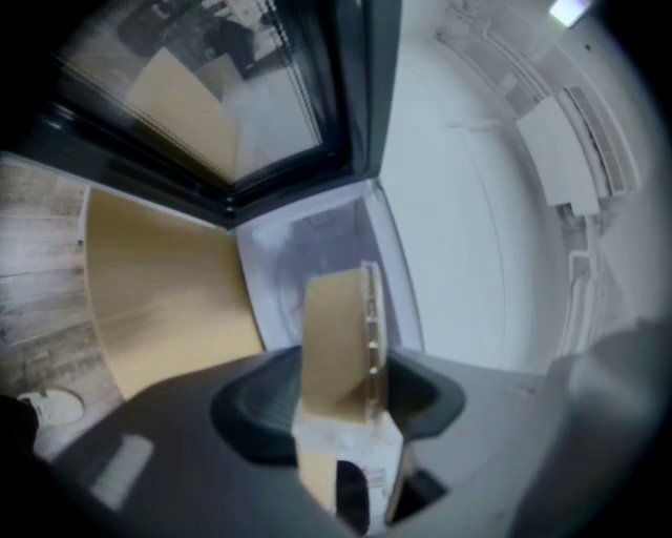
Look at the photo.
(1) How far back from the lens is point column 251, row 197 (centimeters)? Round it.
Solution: 17 cm
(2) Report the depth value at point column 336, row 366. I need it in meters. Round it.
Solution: 0.08 m
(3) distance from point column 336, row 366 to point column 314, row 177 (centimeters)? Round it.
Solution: 19 cm
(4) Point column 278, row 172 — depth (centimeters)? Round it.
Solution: 16 cm
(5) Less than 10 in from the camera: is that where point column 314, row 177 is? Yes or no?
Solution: yes
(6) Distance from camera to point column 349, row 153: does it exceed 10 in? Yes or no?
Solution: no
